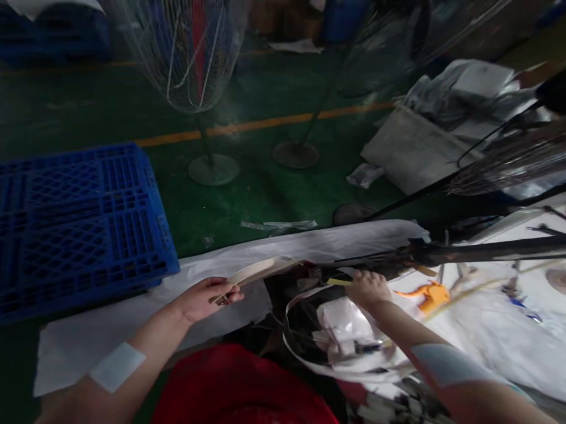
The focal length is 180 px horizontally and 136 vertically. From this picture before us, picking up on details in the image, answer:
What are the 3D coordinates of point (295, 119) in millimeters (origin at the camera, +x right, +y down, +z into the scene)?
(99, -1032, 1578)

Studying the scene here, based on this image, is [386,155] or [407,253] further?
[386,155]

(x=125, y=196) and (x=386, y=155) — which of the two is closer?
(x=125, y=196)

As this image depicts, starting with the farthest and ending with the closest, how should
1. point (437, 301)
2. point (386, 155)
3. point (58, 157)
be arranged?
1. point (386, 155)
2. point (58, 157)
3. point (437, 301)

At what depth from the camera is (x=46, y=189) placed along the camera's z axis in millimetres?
777

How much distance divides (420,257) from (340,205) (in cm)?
93.3

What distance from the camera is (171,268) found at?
72.7 cm

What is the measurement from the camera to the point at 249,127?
1.599m

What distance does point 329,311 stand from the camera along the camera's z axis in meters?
0.481

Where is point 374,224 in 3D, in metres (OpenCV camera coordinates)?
(0.586, 0.112, 1.283)

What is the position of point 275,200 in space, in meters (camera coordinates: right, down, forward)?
(-0.068, -0.110, 1.400)

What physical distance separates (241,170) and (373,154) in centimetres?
111.3

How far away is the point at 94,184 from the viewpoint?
31.32 inches

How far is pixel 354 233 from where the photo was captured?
1.233 meters

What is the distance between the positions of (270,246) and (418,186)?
1.181 metres

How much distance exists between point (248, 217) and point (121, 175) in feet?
2.592

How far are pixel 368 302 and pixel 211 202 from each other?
47.05 inches

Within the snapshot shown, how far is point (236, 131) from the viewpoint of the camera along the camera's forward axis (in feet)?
5.196

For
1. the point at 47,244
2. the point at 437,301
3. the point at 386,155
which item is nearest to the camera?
the point at 437,301

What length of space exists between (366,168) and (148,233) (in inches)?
65.24

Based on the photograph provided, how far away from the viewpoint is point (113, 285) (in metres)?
0.670

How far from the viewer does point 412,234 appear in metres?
1.249
